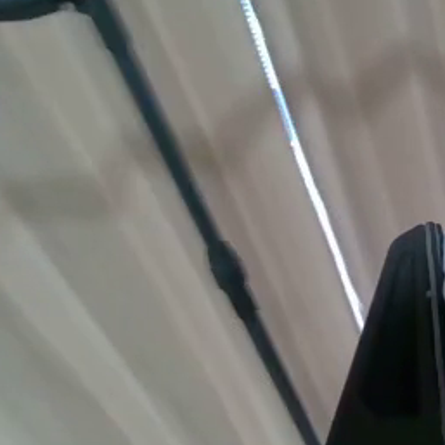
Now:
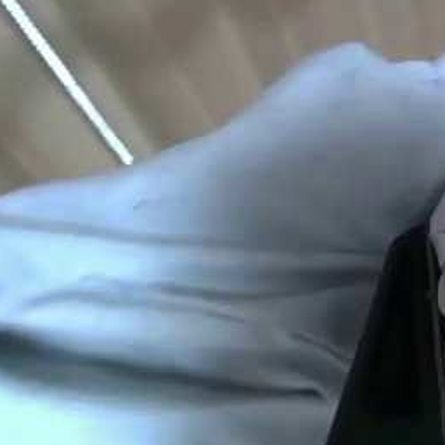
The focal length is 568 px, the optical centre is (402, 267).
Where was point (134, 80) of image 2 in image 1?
[335, 129]
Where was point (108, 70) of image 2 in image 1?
[318, 118]
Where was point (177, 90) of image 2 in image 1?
[364, 145]
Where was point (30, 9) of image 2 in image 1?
[277, 61]
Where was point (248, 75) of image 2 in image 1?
[426, 141]
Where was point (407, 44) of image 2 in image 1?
out of view
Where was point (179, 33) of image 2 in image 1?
[376, 96]
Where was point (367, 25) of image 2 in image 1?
out of view
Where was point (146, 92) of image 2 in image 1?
[342, 141]
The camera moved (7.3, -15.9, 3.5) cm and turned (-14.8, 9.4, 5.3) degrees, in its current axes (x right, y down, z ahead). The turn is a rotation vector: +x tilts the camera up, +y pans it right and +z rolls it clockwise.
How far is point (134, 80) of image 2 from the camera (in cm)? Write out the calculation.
Match in image 1: (335, 129)
Lens distortion: small
With the camera's turn undone = (335, 129) rotated by (14.8, -9.4, -5.3) degrees = (203, -37)
Shift in y = -37 - 80 = -117 px
Pixels from centre = -37 - 267 = -304 px
Depth = (focal length × move down - pixels from centre × move ahead) / shift = (568 × (-15.9) - (-304) × 3.5) / (-117) = (-9031.2 - (-1064)) / (-117) = -7967.2 / (-117) = 68.1 cm
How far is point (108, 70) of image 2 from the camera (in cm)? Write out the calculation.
Match in image 1: (318, 118)
Lens distortion: small
With the camera's turn undone = (318, 118) rotated by (14.8, -9.4, -5.3) degrees = (180, -51)
Shift in y = -51 - 70 = -121 px
Pixels from centre = -51 - 267 = -318 px
Depth = (focal length × move down - pixels from centre × move ahead) / shift = (568 × (-15.9) - (-318) × 3.5) / (-121) = (-9031.2 - (-1113)) / (-121) = -7918.2 / (-121) = 65.4 cm
